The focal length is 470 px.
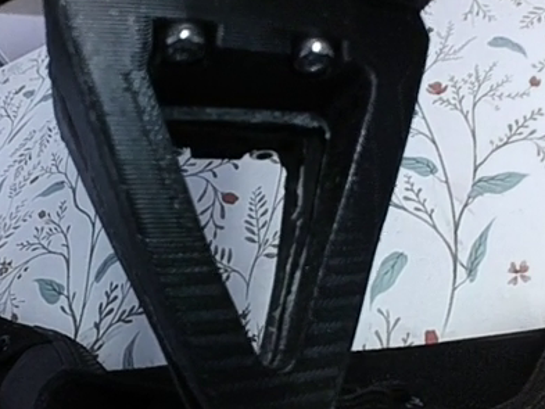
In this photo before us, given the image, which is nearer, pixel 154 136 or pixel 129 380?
pixel 154 136

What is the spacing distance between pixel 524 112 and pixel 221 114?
0.20m

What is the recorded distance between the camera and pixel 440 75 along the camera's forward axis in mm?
257

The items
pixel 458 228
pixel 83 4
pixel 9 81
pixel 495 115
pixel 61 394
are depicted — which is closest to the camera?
pixel 83 4

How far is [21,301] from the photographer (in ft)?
0.85

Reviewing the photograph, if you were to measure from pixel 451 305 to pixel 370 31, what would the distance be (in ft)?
0.43

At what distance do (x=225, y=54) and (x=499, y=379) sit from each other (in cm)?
10.7

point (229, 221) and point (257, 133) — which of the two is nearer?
point (257, 133)

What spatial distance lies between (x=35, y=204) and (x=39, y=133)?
0.10 meters

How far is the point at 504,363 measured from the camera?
0.12m

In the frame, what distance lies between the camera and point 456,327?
0.17m

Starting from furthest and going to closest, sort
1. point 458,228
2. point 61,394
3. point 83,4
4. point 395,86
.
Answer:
point 458,228, point 61,394, point 395,86, point 83,4

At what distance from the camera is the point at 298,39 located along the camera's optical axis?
71mm

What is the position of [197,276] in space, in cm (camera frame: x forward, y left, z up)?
(6.6, 1.1, -1.0)

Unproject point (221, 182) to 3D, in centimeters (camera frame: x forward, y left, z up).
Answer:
(26.3, 2.9, 1.2)

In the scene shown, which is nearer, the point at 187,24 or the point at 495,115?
the point at 187,24

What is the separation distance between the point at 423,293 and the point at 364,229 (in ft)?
0.40

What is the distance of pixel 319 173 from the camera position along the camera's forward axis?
8.5cm

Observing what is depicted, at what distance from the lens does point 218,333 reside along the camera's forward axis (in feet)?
0.22

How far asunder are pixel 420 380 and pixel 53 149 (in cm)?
34.0

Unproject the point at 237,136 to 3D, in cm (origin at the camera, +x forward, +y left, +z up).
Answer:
(8.9, 0.7, 1.3)

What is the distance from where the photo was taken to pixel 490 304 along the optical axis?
0.552 ft

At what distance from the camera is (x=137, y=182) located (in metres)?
0.06
